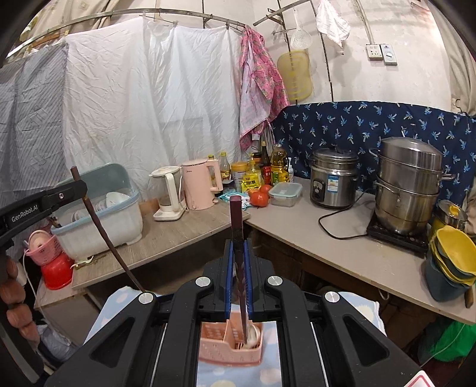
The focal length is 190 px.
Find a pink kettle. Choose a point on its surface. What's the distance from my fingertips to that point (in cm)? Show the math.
Where the fingertips would meet: pixel (240, 251), depth ≈ 12.9 cm
Pink kettle: pixel (195, 172), depth ≈ 83.0 cm
Ahead = object depth - fingertip depth = 83.0 - 12.9 = 70.1 cm
Right of the fingertips ≈ -20.2 cm
Down from the fingertips ≈ -16.3 cm
Straight-line distance = √(ahead² + right² + down²) = √(70.1² + (-20.2)² + (-16.3)²) = 74.8 cm
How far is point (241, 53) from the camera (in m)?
0.976
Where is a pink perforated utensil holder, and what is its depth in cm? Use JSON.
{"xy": [222, 354], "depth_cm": 24.9}
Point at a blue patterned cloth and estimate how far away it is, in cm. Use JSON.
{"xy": [354, 125], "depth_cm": 80.0}
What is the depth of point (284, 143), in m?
1.281
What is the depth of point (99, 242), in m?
0.534
